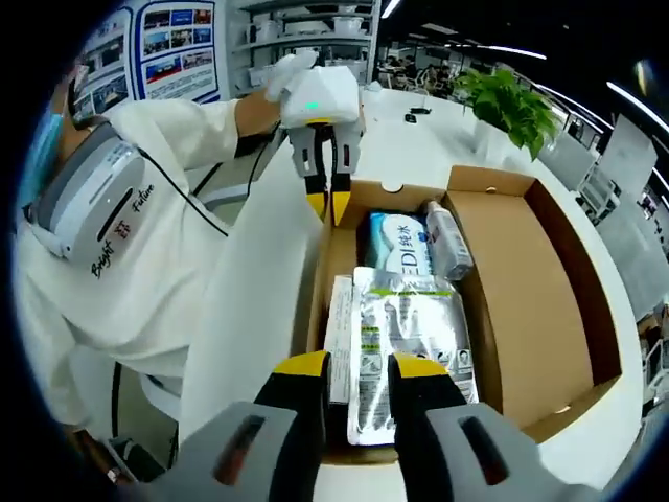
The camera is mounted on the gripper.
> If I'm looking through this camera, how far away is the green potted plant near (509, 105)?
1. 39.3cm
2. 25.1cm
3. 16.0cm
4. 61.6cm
1
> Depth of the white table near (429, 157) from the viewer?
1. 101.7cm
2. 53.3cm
2
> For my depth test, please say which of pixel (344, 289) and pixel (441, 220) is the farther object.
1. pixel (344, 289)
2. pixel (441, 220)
2
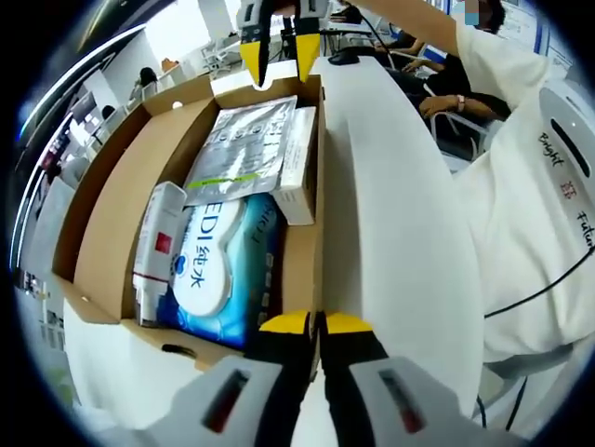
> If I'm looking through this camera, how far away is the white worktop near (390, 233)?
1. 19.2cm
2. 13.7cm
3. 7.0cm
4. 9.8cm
1
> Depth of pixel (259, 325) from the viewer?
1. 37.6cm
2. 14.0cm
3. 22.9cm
2
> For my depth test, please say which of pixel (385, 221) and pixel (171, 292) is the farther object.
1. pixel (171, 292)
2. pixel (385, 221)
2
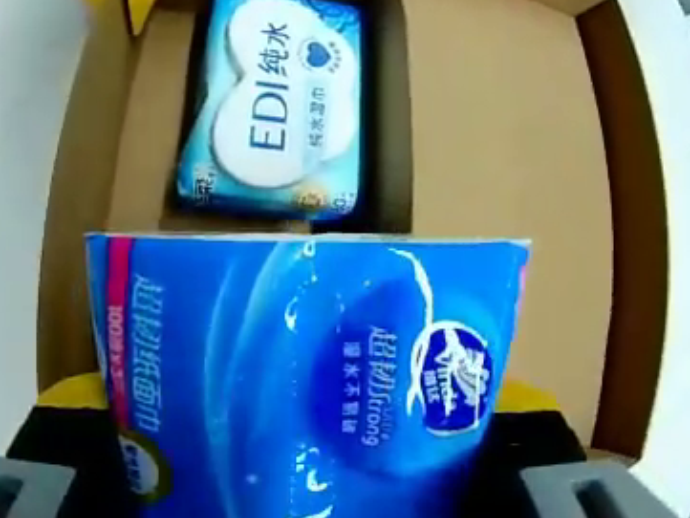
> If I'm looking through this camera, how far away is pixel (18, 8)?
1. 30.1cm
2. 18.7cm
2
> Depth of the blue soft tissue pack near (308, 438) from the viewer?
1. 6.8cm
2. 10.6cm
1
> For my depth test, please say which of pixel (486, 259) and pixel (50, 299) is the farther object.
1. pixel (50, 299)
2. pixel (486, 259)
1
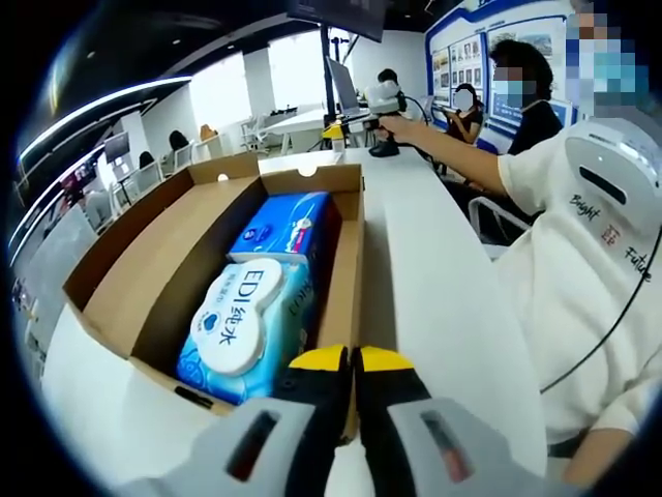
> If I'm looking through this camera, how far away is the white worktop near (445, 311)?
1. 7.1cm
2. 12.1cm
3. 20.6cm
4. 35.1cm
3
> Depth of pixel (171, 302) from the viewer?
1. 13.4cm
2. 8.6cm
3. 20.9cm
1
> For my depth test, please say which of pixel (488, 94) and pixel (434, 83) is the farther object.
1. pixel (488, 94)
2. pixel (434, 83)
2
